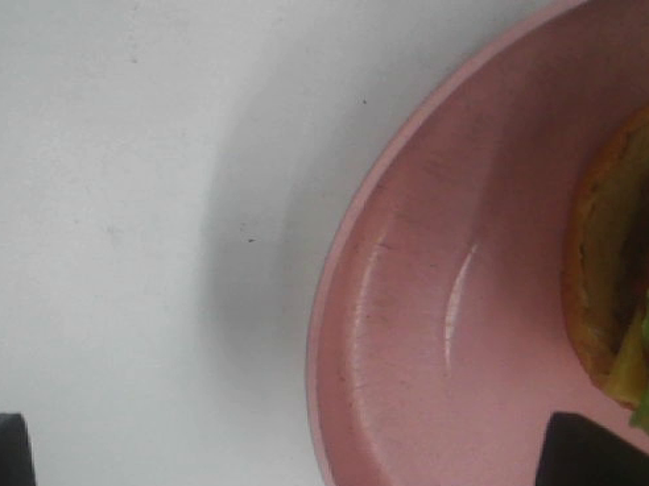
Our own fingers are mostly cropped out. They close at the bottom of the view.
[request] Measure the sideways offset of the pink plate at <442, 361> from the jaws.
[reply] Probably 5.2 centimetres to the right.
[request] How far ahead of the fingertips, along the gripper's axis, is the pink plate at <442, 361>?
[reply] Around 8.3 centimetres forward.
